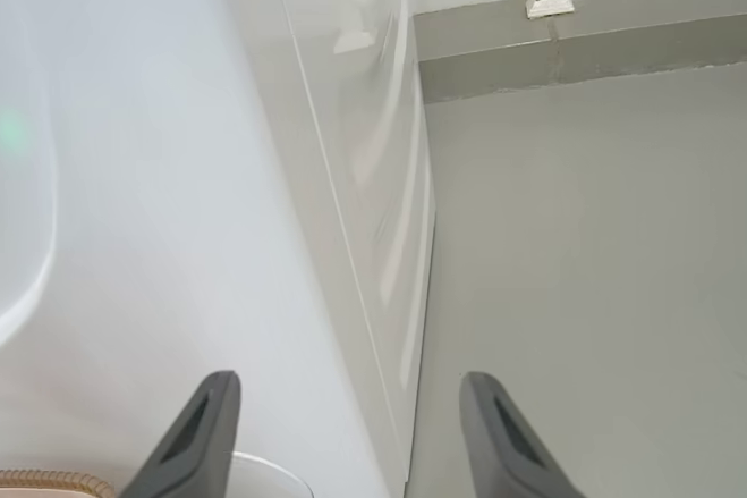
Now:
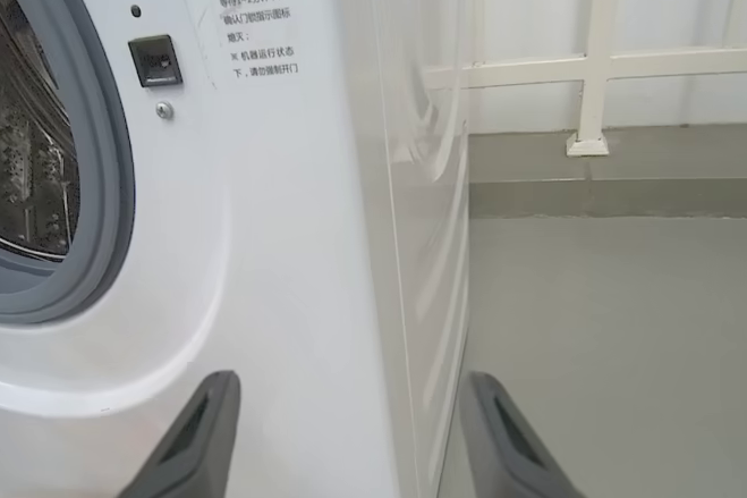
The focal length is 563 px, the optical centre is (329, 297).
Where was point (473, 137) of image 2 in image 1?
[419, 16]
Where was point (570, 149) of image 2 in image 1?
[531, 10]
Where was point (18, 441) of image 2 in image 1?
out of view
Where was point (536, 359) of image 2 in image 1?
[513, 242]
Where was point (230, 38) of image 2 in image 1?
out of view
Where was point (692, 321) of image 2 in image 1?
[682, 181]
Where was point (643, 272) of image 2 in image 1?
[623, 136]
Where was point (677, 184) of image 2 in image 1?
[652, 34]
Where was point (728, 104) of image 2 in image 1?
out of view
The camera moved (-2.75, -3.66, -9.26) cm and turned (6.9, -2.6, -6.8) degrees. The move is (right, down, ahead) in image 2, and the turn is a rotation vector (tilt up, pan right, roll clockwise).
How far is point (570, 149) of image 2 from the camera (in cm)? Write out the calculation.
Match in image 1: (531, 10)
Lens distortion: small
Corrected for the turn = (531, 10) rotated by (-6.9, 2.6, 6.8) degrees = (577, 112)
Shift in y = 112 - 149 = -37 px
Pixels from centre = 112 - 297 = -185 px
Depth = (focal length * move down - pixels from centre * move ahead) / shift = (563 * (-3.66) - (-185) * (-9.26)) / (-37) = (-2060.58 - 1713.1) / (-37) = -3773.68 / (-37) = 102.0 cm
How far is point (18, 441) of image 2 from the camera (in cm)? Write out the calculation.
Match in image 1: out of view, so can't triangulate
Depth by eye ~ 48.3 cm
